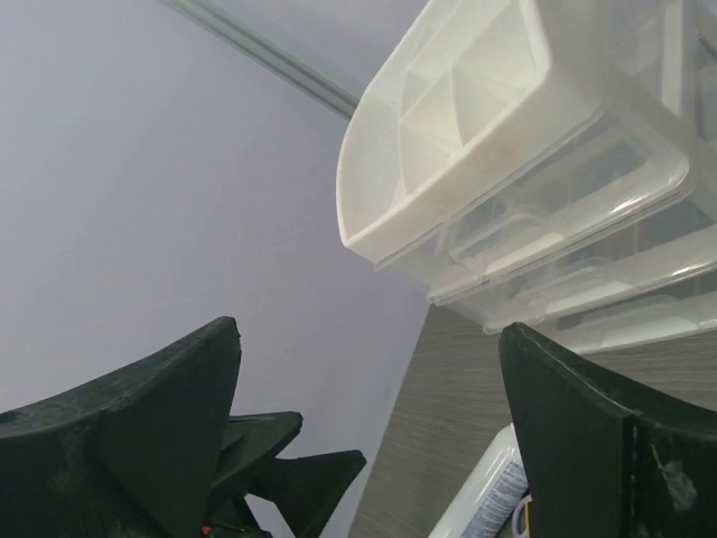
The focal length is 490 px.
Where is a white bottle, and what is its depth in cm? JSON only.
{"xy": [486, 499], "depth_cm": 39.3}
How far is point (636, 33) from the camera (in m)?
0.261
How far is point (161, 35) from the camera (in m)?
0.728
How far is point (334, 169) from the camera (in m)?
0.810
